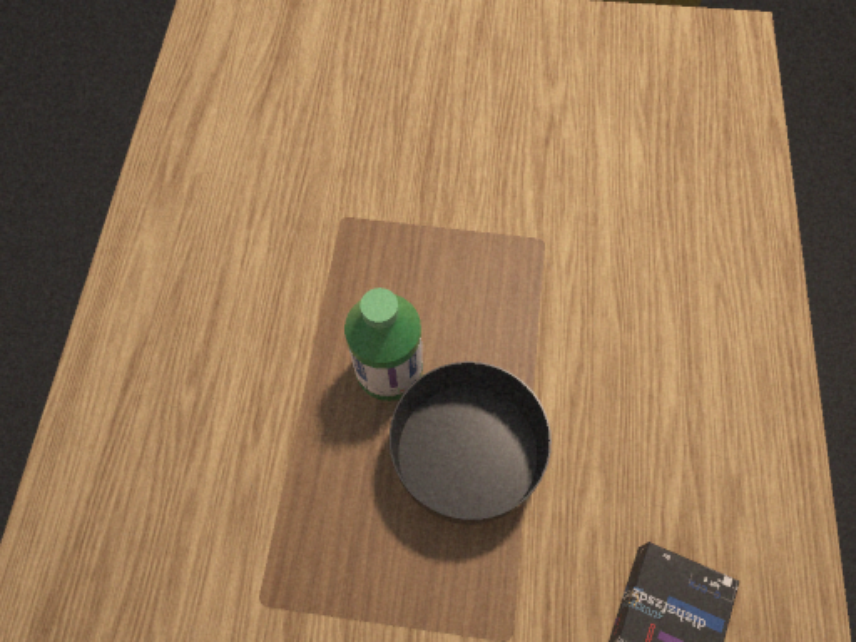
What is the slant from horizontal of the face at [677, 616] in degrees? ~0°
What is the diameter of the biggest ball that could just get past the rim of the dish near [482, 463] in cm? ~13.6 cm
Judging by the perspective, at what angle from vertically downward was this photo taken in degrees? ~25°
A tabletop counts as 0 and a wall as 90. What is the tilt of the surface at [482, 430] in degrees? ~0°
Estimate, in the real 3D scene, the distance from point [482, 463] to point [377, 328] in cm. ~17.3 cm
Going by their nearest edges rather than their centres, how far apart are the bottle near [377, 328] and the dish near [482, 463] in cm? ~0.9 cm
